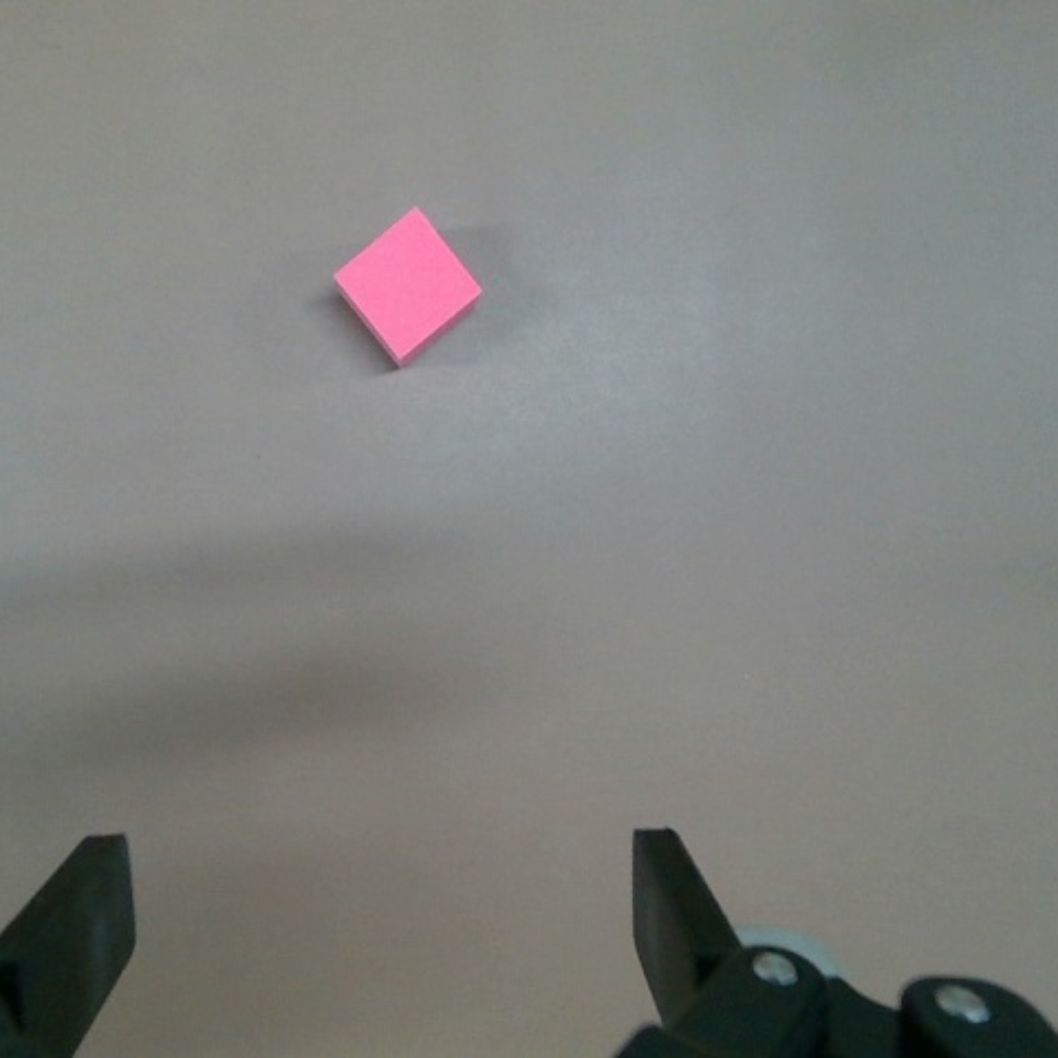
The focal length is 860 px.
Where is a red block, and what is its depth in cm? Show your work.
Location: (408, 285)
Opposite edges: (362, 323), (453, 250)
Size in pixels = √((453 − 362)² + (323 − 250)²) = 117 px
Physical size ≈ 6.4 cm
Distance = focal length × physical size / size in pixels = 860 × 6.4 / 117 = 47.0 cm
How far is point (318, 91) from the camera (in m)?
0.516
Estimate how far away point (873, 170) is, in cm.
52.6
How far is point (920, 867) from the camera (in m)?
0.576
